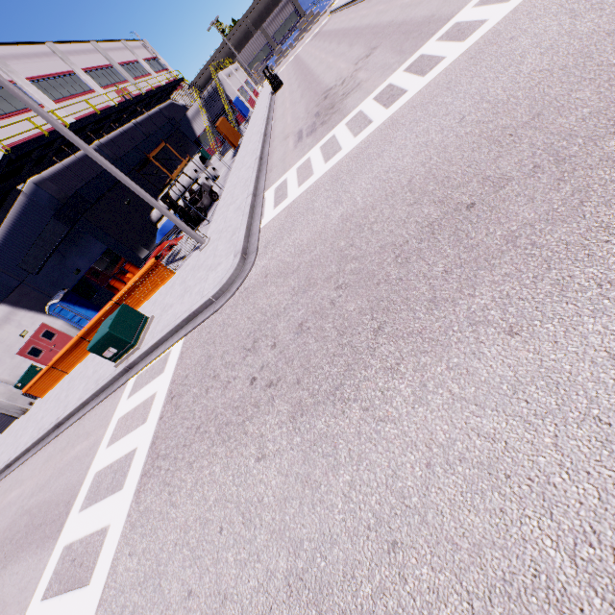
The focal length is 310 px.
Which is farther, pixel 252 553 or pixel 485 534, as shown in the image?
pixel 252 553

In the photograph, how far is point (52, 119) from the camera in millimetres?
9211

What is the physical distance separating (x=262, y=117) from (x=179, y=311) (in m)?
21.7

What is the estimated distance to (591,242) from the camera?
2.83 m

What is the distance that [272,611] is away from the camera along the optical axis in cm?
286

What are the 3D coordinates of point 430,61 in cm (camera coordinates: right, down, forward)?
(322, -646, 809)

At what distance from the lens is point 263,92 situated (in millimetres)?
41469

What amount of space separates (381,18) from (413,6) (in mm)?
4345

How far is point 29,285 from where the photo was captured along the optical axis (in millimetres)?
22250

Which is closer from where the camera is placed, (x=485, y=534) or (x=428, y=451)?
(x=485, y=534)

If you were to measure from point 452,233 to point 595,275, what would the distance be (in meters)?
1.68

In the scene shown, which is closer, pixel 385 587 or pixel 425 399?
pixel 385 587

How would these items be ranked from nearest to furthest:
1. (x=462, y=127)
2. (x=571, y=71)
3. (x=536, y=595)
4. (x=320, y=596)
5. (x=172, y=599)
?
1. (x=536, y=595)
2. (x=320, y=596)
3. (x=172, y=599)
4. (x=571, y=71)
5. (x=462, y=127)

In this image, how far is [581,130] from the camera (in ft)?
11.9

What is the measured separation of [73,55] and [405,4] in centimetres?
3065

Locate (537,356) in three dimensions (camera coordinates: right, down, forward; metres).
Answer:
(1.94, 0.42, 2.60)

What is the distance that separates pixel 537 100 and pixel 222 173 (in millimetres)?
21921

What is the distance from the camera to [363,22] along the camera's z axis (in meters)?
19.6

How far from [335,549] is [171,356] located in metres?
6.93

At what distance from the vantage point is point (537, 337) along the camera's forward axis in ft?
8.79

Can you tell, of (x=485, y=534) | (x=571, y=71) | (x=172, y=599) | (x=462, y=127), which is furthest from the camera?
(x=462, y=127)

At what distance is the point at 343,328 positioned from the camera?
443 centimetres

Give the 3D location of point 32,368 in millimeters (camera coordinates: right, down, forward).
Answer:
(-16969, 3761, 18953)
